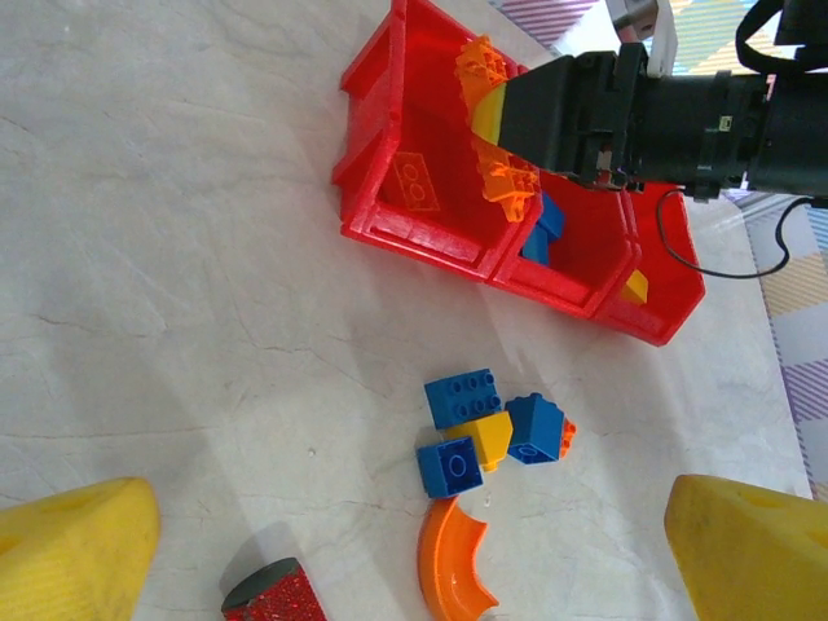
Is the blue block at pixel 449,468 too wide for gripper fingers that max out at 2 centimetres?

Yep.

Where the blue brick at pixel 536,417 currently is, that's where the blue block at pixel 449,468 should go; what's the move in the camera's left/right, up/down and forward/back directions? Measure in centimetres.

Right: 6.6 centimetres / up: 2.2 centimetres / forward: 4.7 centimetres.

